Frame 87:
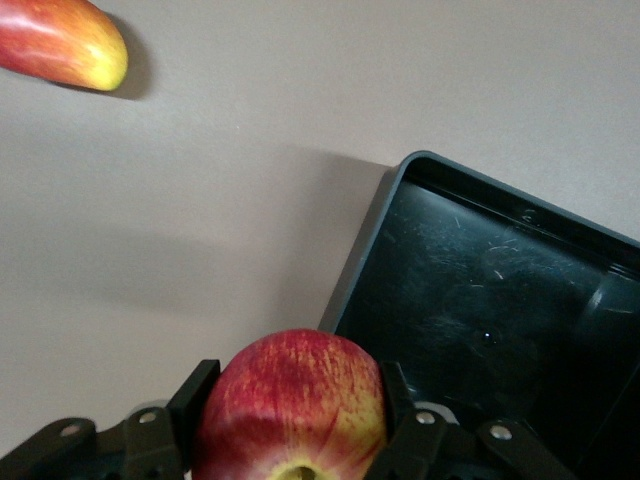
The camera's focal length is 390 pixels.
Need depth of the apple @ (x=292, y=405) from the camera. ~11.3 centimeters.
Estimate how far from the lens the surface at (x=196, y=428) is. ~12.8 centimeters.
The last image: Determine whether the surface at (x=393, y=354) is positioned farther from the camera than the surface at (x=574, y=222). Yes.
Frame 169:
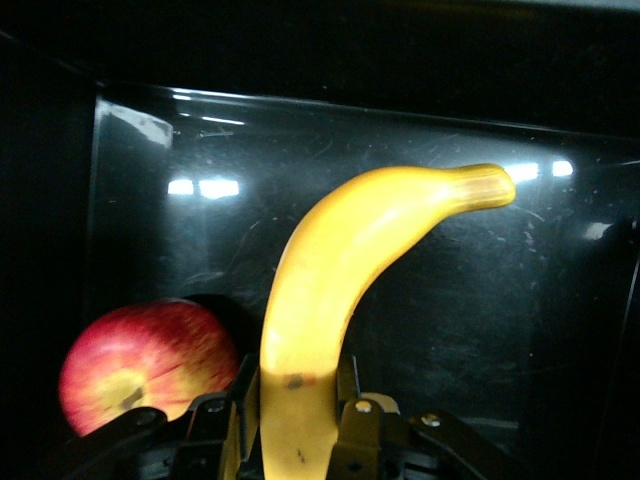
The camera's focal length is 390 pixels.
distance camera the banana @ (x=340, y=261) ~13.7 centimeters.
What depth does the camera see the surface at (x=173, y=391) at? ~15.8 centimeters.
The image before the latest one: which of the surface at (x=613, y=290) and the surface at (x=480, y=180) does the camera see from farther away The surface at (x=613, y=290).
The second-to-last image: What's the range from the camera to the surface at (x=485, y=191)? ~26.5 centimeters.
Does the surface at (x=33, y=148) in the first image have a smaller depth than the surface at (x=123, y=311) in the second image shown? No.
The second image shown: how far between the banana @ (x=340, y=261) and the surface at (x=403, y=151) ~9.0 centimeters.
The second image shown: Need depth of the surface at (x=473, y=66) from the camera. ~13.9 centimeters.
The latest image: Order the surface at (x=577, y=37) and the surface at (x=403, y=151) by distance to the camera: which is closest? The surface at (x=577, y=37).
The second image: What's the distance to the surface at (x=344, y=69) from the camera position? ~15.8 centimeters.
